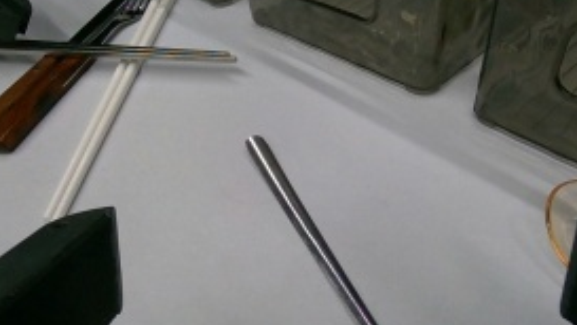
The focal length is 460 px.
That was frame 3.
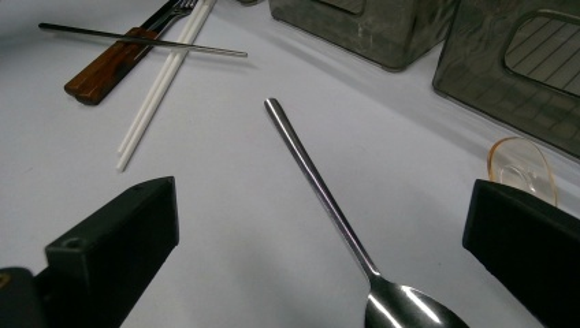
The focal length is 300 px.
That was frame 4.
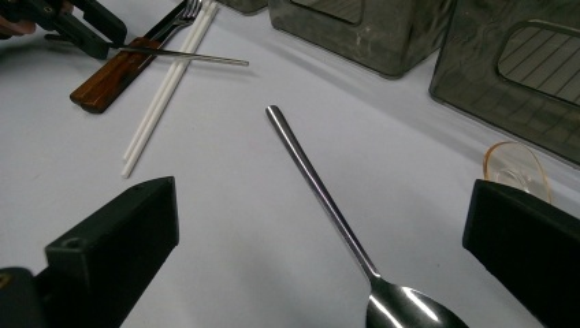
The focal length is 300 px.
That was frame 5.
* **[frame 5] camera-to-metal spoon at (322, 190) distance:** 16.3 cm
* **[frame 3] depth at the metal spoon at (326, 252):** 17.8 cm
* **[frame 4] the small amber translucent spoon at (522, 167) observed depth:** 15.1 cm
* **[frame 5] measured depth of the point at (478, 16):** 15.0 cm
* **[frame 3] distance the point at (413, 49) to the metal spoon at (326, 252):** 11.3 cm
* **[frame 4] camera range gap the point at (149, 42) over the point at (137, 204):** 19.4 cm
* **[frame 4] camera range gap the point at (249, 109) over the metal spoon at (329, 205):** 5.4 cm
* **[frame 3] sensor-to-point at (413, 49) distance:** 22.8 cm
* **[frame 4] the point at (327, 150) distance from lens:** 17.4 cm
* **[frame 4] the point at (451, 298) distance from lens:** 11.8 cm
